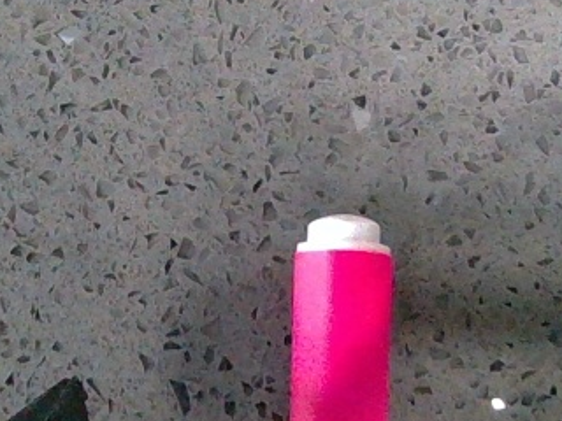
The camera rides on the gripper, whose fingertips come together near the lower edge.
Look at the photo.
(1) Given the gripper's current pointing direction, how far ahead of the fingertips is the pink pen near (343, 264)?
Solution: I'd say 1.3 centimeters.
